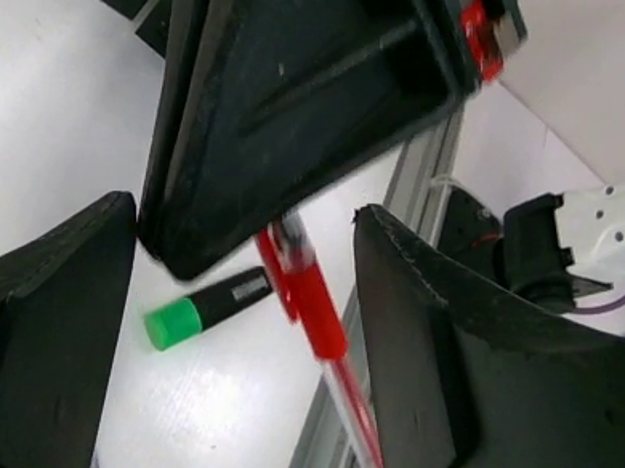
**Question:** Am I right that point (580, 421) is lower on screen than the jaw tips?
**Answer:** Yes.

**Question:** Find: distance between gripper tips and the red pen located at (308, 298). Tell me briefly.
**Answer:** Straight-line range from the fingertips to the red pen located at (308, 298): 32 mm.

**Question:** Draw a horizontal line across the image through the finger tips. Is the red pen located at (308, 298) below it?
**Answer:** Yes.

